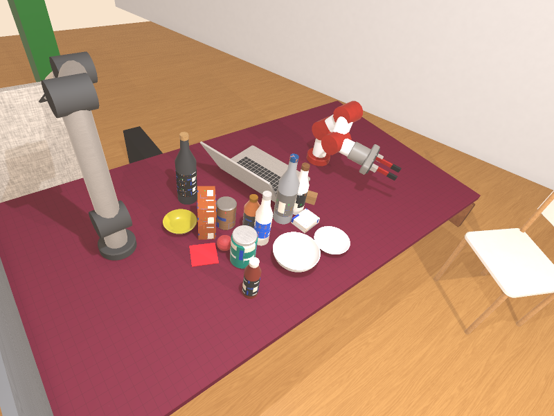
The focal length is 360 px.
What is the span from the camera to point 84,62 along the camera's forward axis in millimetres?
1054

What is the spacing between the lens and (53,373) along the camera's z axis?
94.2 centimetres

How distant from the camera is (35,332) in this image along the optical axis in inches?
39.75

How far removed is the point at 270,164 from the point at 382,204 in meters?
0.53

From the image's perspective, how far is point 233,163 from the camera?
4.475ft

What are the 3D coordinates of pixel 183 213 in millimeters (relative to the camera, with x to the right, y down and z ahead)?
(-351, 22, 1370)

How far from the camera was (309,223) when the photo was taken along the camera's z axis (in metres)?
1.41

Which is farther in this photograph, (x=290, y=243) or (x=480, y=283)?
(x=480, y=283)

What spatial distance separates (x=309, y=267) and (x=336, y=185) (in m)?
0.54

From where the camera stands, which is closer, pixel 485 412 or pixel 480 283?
pixel 485 412

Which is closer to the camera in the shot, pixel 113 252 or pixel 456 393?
pixel 113 252

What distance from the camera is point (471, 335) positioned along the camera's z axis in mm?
2193

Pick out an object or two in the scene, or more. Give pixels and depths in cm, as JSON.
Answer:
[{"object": "ball", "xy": [224, 243], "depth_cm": 125.5}, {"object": "box", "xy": [305, 220], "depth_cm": 141.4}, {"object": "laptop", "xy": [254, 163], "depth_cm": 164.8}, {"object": "bottle", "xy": [287, 193], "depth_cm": 130.9}]

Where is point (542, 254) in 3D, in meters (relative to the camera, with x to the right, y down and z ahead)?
(1.537, 0.267, 2.106)

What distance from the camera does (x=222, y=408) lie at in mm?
1737

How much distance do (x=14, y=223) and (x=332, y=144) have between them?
1.19m

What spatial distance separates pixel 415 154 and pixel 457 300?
108.8cm

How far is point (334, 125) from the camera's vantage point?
1.50 meters
